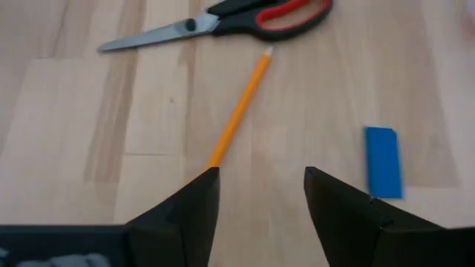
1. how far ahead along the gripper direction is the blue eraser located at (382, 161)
~5.0 centimeters
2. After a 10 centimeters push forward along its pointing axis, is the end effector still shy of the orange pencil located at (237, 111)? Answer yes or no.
no
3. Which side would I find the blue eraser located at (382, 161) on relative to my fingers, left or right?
right
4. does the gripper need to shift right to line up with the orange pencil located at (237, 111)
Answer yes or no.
no
